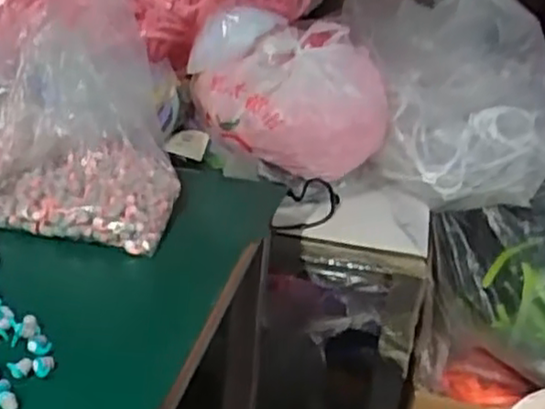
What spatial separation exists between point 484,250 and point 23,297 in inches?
22.84

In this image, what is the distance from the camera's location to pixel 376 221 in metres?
1.075

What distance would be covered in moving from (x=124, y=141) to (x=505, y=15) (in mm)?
587

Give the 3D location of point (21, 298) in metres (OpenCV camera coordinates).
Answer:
(-0.260, 0.097, 0.743)

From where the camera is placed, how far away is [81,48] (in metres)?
0.713

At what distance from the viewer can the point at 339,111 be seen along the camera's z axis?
0.954m

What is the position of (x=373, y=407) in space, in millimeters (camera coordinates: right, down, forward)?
(137, 276, 982)

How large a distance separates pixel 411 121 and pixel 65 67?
50.7 centimetres

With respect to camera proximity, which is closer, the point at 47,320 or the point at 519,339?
the point at 47,320

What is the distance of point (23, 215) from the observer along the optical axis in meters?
0.684

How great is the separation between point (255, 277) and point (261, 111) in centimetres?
20.6

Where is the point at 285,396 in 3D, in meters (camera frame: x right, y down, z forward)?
(0.030, 0.458, 1.718)

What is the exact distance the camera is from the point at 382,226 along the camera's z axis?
42.56 inches

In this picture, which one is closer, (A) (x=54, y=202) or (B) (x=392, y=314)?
(A) (x=54, y=202)

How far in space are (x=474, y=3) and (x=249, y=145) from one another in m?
0.387

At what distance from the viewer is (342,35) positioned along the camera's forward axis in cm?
100.6

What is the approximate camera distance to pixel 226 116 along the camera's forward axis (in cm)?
91.3

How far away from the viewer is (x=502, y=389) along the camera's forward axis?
1.031 meters

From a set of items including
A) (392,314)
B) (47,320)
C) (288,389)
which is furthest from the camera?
(288,389)

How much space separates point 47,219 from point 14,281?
89mm

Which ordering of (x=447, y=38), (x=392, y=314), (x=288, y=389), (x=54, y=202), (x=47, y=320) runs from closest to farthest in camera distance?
(x=54, y=202), (x=47, y=320), (x=392, y=314), (x=447, y=38), (x=288, y=389)

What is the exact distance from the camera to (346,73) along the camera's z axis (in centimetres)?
99.1

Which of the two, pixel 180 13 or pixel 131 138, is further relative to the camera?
pixel 180 13
